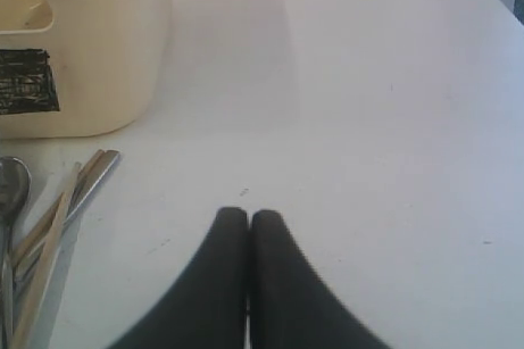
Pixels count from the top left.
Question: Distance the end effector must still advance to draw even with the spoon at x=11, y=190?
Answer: About 20 cm along the axis.

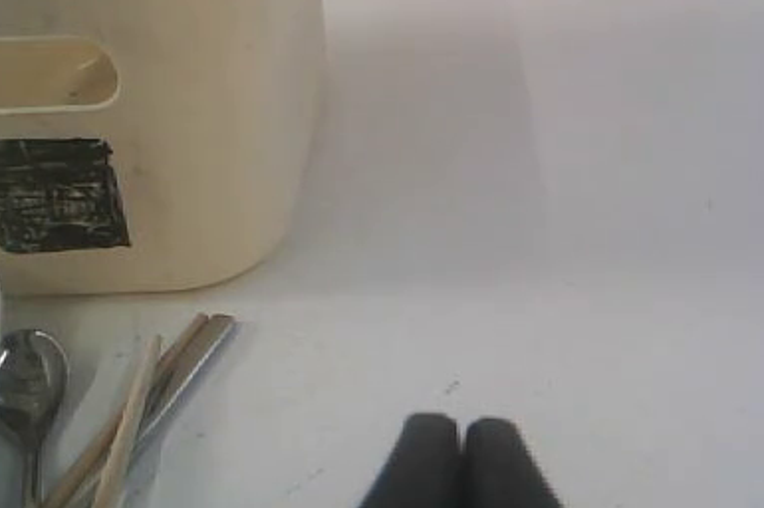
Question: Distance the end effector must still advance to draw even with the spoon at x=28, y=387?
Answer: About 20 cm along the axis.

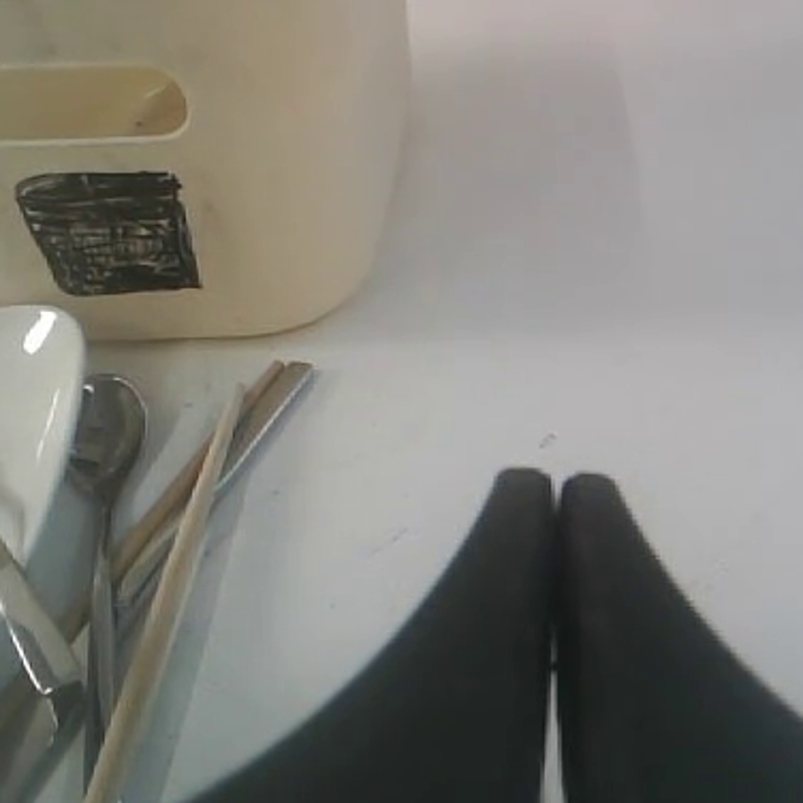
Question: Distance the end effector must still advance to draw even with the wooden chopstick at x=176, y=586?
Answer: About 14 cm along the axis.

